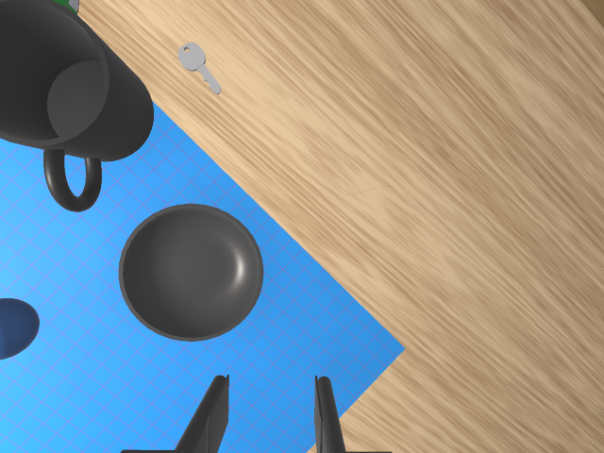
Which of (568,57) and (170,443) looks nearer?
(170,443)

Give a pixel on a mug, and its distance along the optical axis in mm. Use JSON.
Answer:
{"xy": [67, 95], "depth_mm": 249}

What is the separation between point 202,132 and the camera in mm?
269

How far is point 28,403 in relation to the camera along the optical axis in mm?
268

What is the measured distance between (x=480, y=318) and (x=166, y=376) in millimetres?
287

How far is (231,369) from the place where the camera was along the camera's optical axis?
0.289 metres

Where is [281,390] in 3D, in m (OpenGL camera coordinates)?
(-0.018, -0.144, -0.297)

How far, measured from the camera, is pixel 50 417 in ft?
0.891

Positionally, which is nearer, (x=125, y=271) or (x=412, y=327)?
(x=125, y=271)

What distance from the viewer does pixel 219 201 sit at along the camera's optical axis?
275mm

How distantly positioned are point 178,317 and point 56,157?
141mm

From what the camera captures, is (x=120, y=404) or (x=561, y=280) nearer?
(x=120, y=404)

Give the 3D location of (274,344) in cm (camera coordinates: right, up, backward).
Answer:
(-2.4, -10.3, -29.2)

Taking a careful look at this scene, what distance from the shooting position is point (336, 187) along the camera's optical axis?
0.945 ft

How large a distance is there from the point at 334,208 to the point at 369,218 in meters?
0.033

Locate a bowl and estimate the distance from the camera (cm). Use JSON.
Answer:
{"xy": [191, 272], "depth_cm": 27.3}

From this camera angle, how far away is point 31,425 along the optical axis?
0.270m

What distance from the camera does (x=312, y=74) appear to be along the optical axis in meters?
0.277

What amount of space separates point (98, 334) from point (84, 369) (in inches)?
1.22

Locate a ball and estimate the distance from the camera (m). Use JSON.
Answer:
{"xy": [16, 327], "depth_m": 0.231}

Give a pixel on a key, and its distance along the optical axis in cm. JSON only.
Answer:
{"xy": [197, 63], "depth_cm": 26.0}
